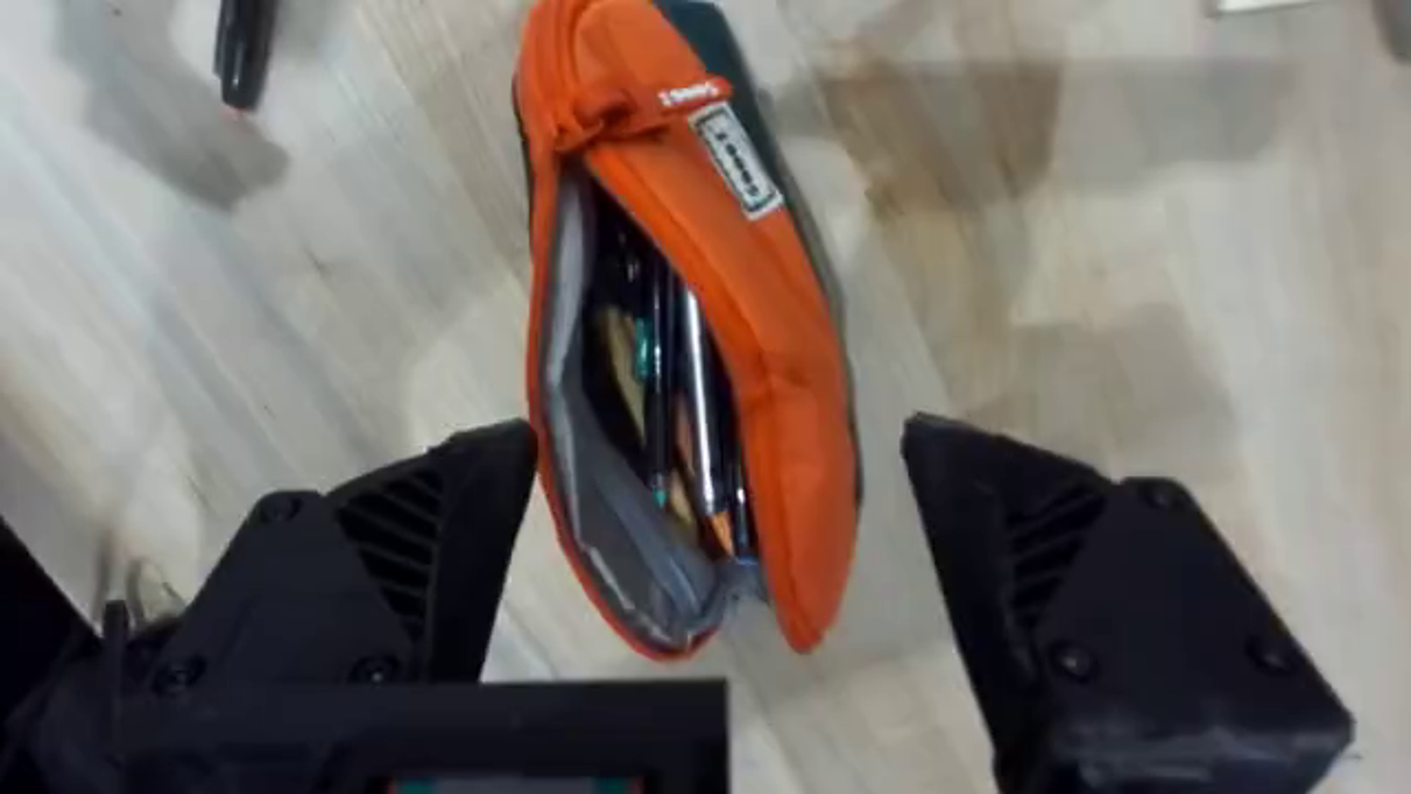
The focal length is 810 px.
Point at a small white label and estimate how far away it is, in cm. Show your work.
Position in the image: (717, 129)
Edge pixels: (706, 108), (768, 212)
Span in pixels = √((768 - 706)² + (212 - 108)²) = 121 px
True span ≈ 3.6 cm
Depth = focal length · true span / span in pixels = 810 · 3.6 / 121 = 24.1 cm
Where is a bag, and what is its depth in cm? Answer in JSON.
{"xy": [664, 201], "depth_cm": 21.3}
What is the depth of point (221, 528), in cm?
38.8
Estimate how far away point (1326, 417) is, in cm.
29.6
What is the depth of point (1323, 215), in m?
0.27
